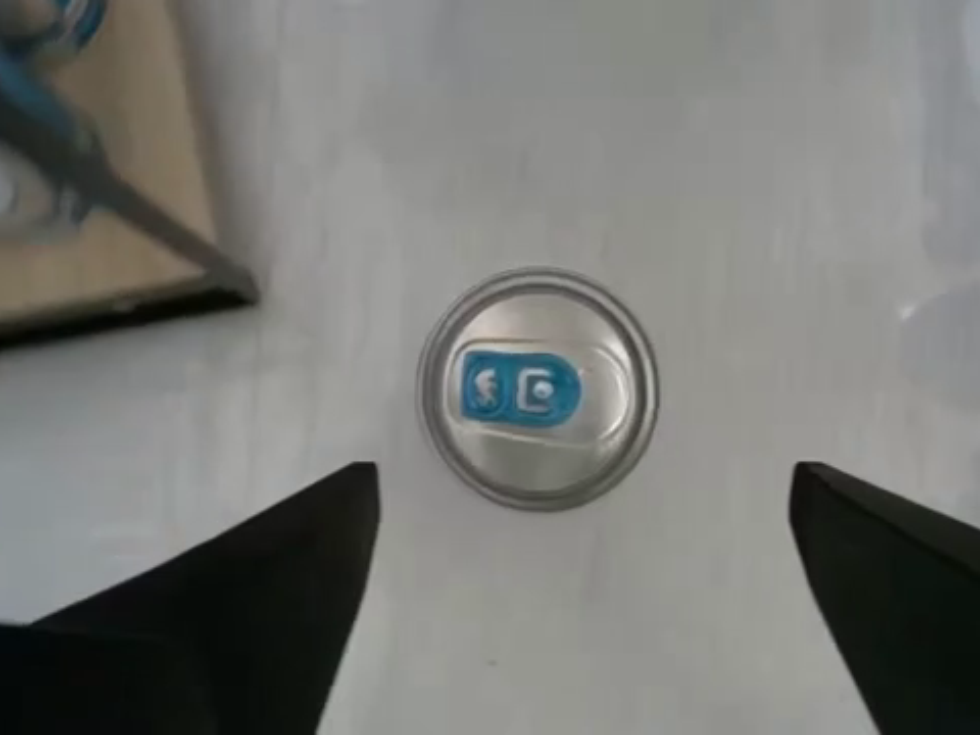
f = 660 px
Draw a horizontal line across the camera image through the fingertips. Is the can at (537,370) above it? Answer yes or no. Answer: Yes.
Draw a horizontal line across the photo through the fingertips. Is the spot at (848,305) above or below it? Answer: Above.
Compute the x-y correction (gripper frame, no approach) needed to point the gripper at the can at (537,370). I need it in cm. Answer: 0.3cm to the left, 3.6cm down.
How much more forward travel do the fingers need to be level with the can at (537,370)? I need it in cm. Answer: Approx. 15.9cm.
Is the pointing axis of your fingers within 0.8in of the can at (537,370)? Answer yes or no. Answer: no
